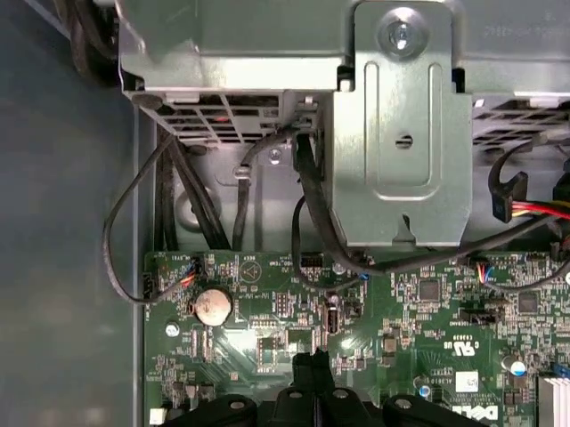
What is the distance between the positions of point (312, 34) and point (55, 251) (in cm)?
11.7

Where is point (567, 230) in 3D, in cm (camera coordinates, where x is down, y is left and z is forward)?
(0.7, -16.5, 20.2)

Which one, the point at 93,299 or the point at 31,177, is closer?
the point at 31,177

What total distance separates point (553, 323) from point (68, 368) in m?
0.25

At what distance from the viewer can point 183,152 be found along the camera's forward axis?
0.666 feet

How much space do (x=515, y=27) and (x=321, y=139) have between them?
77mm

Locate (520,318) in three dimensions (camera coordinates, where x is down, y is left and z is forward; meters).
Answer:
(0.058, -0.137, 0.202)

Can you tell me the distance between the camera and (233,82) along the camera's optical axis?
122 mm

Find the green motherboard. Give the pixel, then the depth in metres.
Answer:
(267, 338), 0.200 metres

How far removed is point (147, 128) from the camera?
0.635 feet

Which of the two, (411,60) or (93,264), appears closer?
(411,60)

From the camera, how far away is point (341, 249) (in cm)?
13.5

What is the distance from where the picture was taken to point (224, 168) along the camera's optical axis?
0.22 metres

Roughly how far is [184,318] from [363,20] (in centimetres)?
16.9

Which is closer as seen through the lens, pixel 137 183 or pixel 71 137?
pixel 71 137

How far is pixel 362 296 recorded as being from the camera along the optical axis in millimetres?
201

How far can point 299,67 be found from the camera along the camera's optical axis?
0.12 meters

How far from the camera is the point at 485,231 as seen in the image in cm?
21.5
